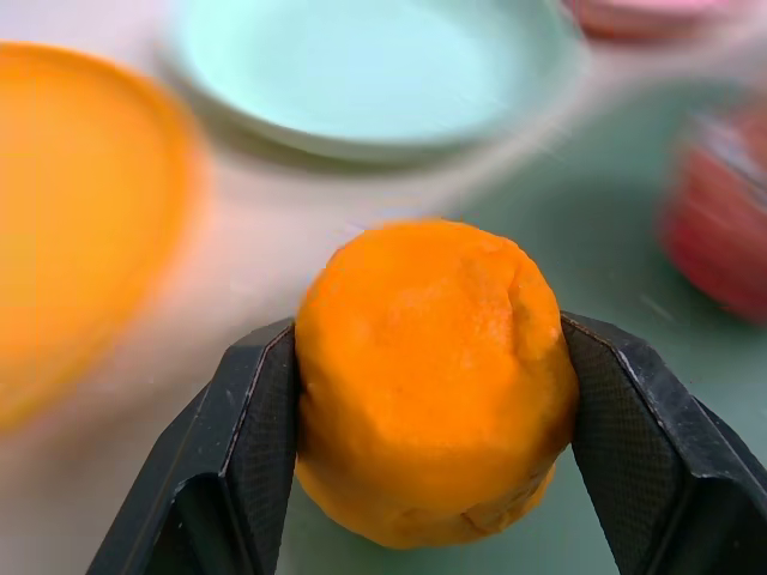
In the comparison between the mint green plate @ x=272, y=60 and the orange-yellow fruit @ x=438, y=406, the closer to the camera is the orange-yellow fruit.
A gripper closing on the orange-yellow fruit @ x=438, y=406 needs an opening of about 5 cm.
